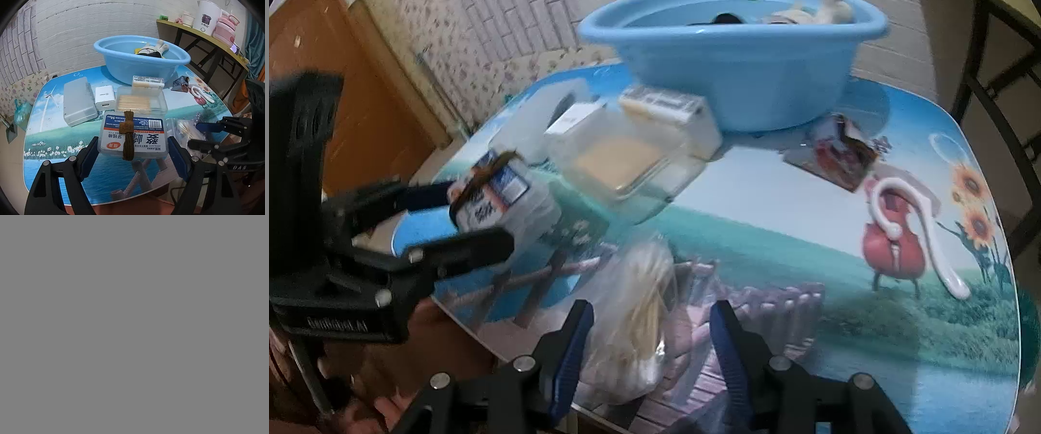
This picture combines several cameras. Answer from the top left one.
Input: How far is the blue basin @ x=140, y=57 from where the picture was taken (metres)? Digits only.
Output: 0.146
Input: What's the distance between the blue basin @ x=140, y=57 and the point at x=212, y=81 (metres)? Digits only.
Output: 1.736
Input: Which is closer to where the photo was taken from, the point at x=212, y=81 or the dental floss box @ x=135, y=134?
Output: dental floss box @ x=135, y=134
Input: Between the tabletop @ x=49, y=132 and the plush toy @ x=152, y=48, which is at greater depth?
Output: plush toy
